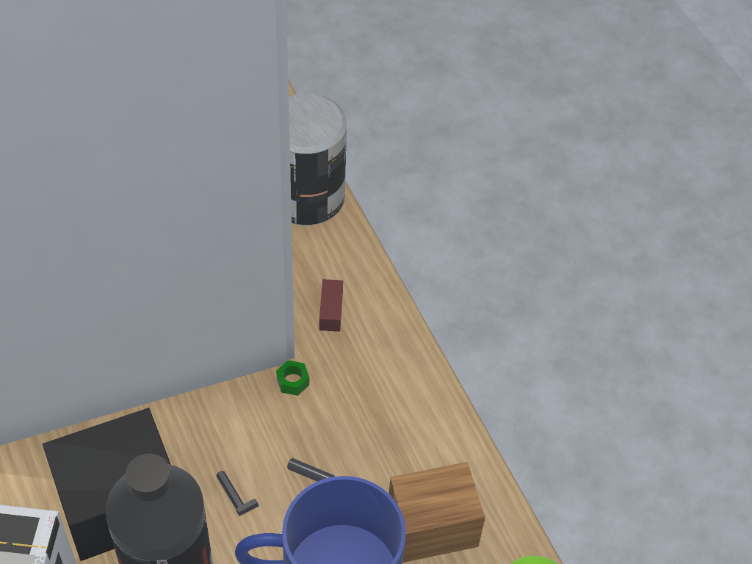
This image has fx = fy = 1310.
Give the depth of the bottle @ (158,515) relative to the camera. In millimeters, please. Answer: around 917 mm
depth of the mug @ (335,526)
In millimeters, please. Answer: around 1064 mm
Give the range difference of the point at (404,274) relative to the can @ (316,158). In millimeters, please. Answer: around 800 mm
Is the camera more than 2000 mm away from the nut @ (292,385)? Answer: no
Which lies at a shorter distance from the camera: the point at (42,20) or the point at (350,178)? Answer: the point at (42,20)
